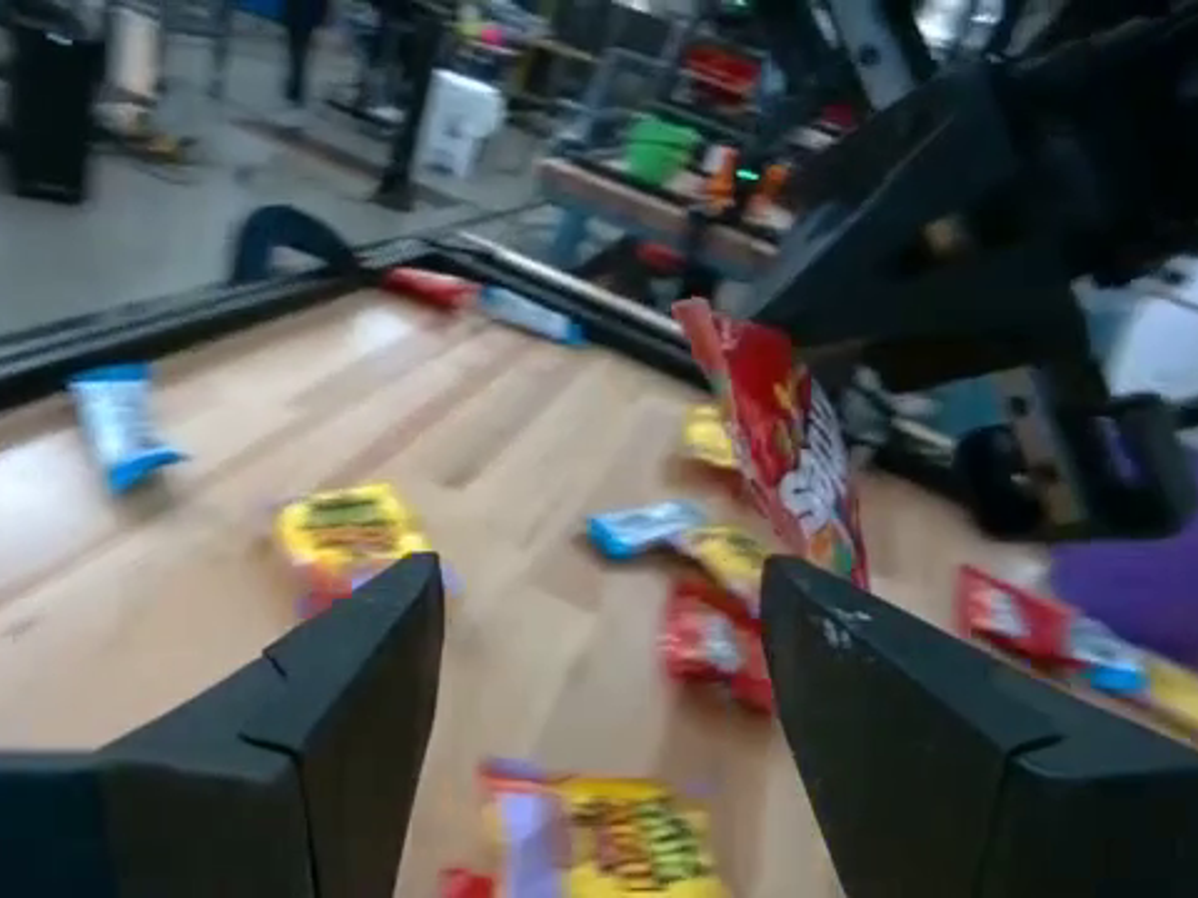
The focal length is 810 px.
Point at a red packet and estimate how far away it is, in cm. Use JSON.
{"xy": [1007, 614], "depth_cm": 49.2}
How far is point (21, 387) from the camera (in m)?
0.366
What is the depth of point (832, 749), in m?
0.084
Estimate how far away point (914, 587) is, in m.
0.509
